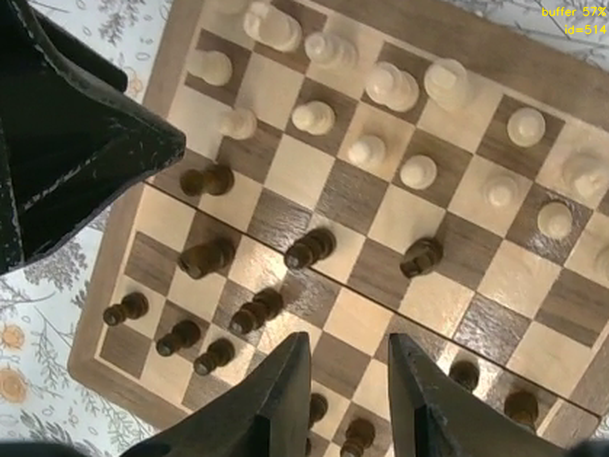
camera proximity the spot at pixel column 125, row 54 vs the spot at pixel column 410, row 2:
the spot at pixel column 410, row 2
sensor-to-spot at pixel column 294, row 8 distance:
0.288 meters
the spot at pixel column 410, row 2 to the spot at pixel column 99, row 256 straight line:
0.225 meters
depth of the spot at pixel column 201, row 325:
0.333 meters
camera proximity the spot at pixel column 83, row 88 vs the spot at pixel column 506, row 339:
the spot at pixel column 83, row 88
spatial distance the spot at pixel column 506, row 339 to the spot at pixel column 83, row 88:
0.215 meters
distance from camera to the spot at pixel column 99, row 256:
0.350 meters
